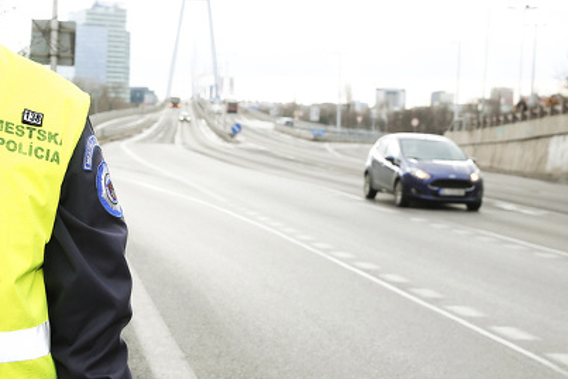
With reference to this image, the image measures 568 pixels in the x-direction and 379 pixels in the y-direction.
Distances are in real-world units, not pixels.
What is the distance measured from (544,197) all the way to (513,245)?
12720mm

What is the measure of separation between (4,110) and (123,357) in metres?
0.56

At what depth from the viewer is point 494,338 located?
9.31 metres

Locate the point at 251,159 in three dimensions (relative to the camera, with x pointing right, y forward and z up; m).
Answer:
(-1.48, 50.12, 1.33)

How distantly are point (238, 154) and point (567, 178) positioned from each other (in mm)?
20186

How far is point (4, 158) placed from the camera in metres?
2.17

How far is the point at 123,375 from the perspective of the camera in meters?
2.28

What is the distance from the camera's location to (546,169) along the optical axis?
43911 millimetres

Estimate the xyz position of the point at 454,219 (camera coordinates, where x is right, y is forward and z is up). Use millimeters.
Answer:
(3173, 21359, -561)

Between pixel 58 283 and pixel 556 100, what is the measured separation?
4377cm

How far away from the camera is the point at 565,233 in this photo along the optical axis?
19359 millimetres

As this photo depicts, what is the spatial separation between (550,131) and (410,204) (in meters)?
21.2

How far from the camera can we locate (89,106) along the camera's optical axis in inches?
95.3

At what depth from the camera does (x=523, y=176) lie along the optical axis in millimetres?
43294

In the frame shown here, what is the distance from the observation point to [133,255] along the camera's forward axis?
48.6ft

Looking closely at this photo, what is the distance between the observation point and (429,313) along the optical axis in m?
10.5

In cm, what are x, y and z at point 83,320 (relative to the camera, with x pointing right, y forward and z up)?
(-41, 224, -27)
